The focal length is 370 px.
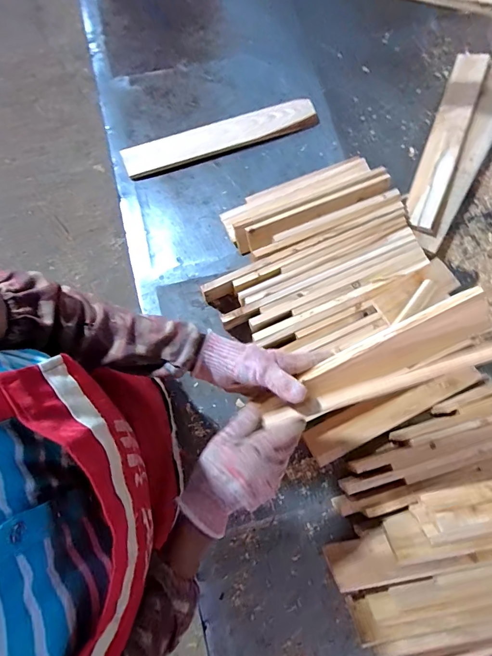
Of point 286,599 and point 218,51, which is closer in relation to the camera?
point 286,599

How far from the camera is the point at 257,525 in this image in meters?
0.686

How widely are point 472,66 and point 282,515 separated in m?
1.068

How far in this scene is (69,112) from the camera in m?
1.612

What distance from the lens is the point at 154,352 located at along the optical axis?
43.8 cm

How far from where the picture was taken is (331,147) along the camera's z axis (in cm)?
84.6

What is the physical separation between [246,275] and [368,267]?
0.237 meters

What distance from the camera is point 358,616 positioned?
572mm

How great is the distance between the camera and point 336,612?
66.3 cm

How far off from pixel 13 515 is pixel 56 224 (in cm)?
151.3

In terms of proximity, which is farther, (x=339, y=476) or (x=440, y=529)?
(x=339, y=476)

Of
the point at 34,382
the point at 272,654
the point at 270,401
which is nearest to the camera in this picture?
the point at 34,382

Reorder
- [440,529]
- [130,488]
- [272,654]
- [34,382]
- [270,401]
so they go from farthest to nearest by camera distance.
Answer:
[272,654] → [440,529] → [270,401] → [130,488] → [34,382]

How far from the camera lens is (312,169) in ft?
2.763

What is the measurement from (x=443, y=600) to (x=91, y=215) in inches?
61.71

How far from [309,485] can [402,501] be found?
0.528 feet

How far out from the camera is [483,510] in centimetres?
59.5

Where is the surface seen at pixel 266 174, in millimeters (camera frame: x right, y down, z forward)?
(46, -344, 833)

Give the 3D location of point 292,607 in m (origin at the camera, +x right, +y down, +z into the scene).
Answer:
(0.083, 0.496, 0.661)

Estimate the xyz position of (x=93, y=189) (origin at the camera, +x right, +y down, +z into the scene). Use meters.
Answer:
(-0.620, -0.563, 1.513)

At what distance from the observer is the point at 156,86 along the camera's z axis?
2.845 ft

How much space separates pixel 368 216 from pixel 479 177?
311 mm

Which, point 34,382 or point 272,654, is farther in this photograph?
point 272,654
